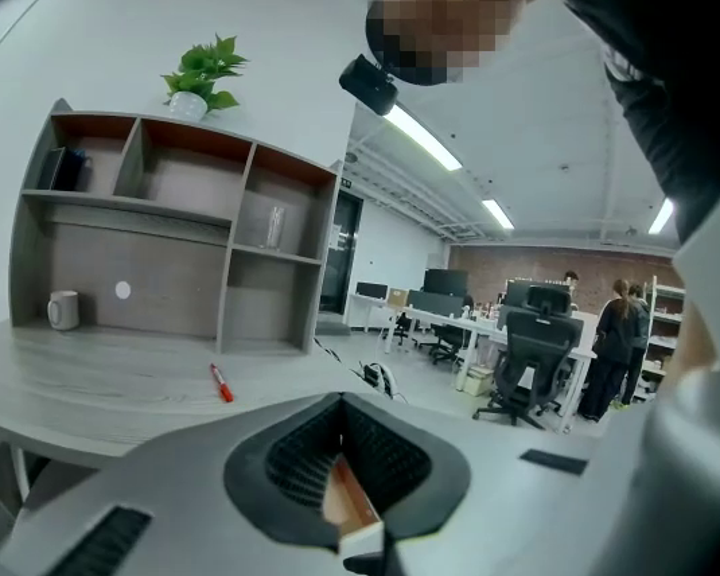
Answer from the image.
3D dist point (427, 234) to point (393, 241)	1.19 m.
camera range gap point (393, 241) over point (279, 337)	3.99 m.
point (517, 240) range from camera	4.20 m.
point (400, 287) distance from lens	4.87 m.
camera range to point (427, 234)	5.17 m.
true distance point (400, 287) to point (421, 178)	2.51 m.
